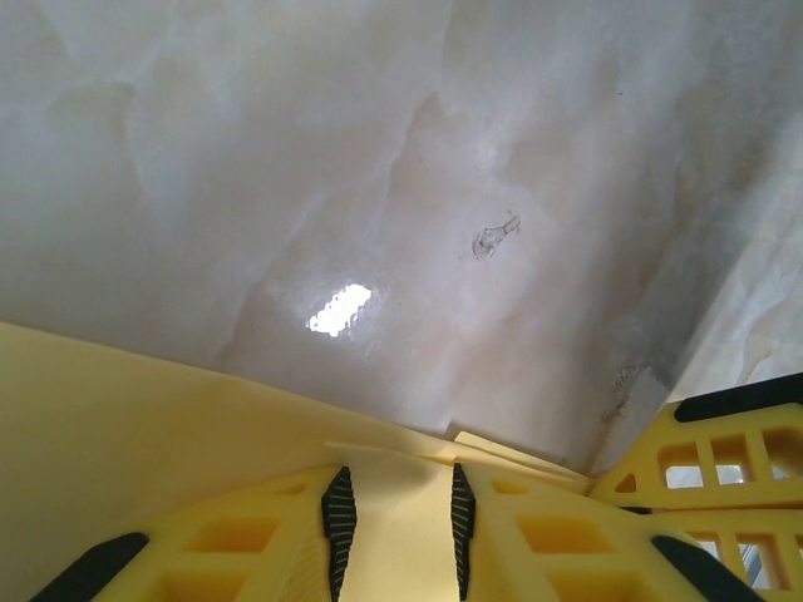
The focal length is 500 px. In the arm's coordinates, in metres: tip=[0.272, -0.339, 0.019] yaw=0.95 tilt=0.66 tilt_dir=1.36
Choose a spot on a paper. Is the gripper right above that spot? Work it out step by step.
Paper: pixel (126, 427)
Going straight down, the gripper lands at: (381, 472)
Gap right in the image ~ -0.042 m
Gap up in the image ~ 0.021 m
Image right, in the arm's axes = (cos(yaw), sin(yaw)) = (cos(0.95), sin(0.95)) = (0.582, 0.813)
Image up, in the arm's axes = (-sin(yaw), cos(yaw)) = (-0.813, 0.582)
Move = gap right * image right + gap up * image up = -0.042 * (0.582, 0.813) + 0.021 * (-0.813, 0.582) = (-0.042, -0.022) m
New position = tip + move = (0.272, -0.339) + (-0.042, -0.022) = (0.230, -0.361) m
Distance to move = sqrt((-0.042)**2 + (-0.022)**2) = 0.047 m
Lined up (within 0.02 m)? 0.047 >= 0.02, so no
